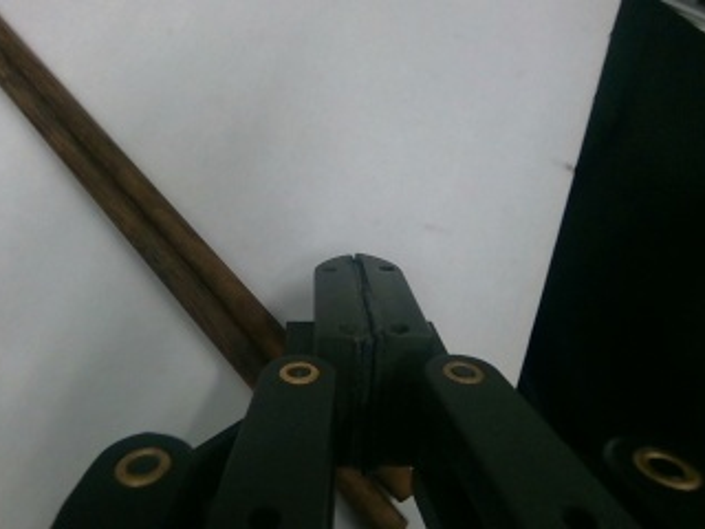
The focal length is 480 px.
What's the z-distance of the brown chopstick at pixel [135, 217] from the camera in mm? About 114 millimeters
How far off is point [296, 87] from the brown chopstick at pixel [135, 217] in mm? About 58 millimeters
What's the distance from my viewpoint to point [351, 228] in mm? About 126 millimeters
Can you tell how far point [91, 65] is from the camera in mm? About 125 millimeters
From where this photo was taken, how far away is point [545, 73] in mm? About 151 millimeters
